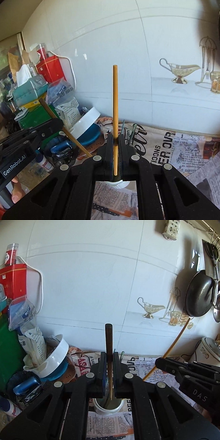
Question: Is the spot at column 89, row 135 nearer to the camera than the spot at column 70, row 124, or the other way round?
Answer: The spot at column 70, row 124

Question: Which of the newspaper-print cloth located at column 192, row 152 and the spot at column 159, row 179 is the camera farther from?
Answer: The newspaper-print cloth located at column 192, row 152

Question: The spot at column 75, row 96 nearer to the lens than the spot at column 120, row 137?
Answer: No

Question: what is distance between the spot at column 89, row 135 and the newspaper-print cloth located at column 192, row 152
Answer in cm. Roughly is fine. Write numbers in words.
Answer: Forty-six centimetres

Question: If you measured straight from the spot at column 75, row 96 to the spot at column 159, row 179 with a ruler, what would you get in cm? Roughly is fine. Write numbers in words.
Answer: Fifty-eight centimetres

